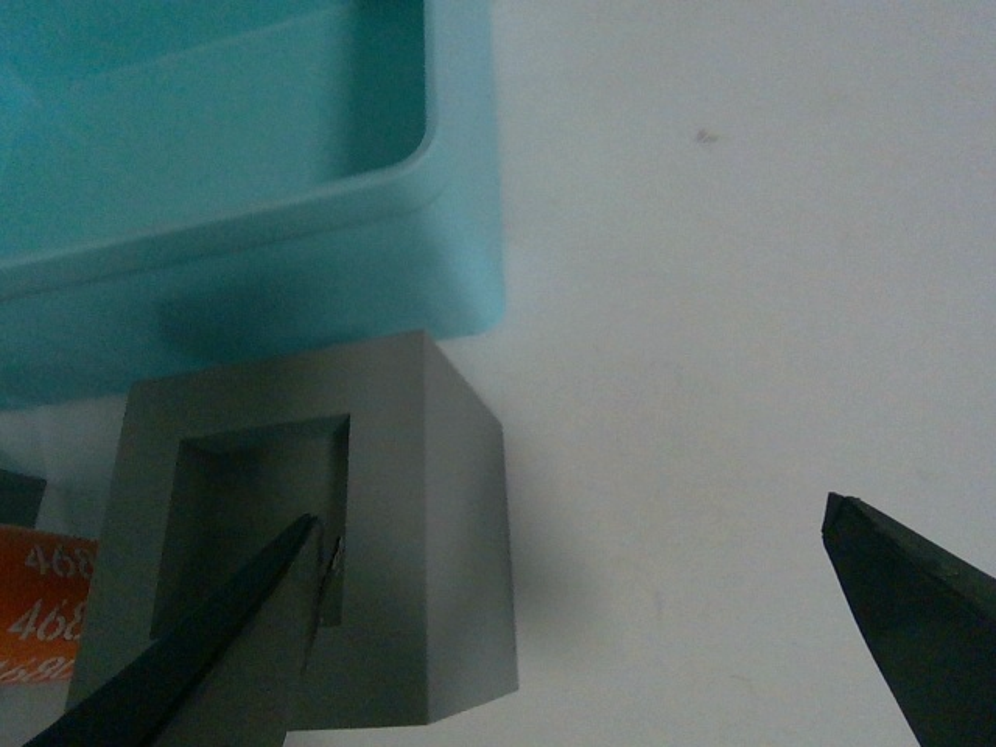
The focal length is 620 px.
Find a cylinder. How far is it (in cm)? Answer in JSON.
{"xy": [47, 568], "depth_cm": 18.5}
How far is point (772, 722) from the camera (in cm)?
17.8
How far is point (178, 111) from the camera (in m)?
0.354
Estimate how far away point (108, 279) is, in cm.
18.3
